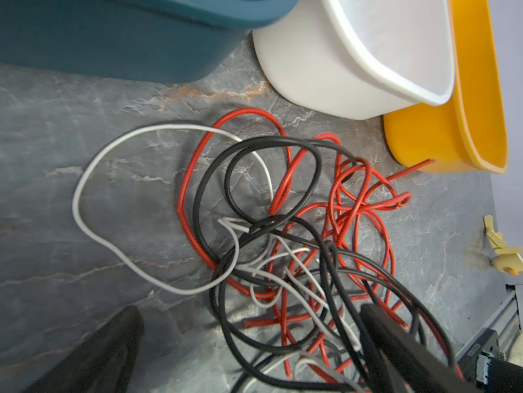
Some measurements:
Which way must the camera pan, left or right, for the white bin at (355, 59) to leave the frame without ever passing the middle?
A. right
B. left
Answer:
B. left
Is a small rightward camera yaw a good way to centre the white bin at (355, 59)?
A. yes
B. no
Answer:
A. yes
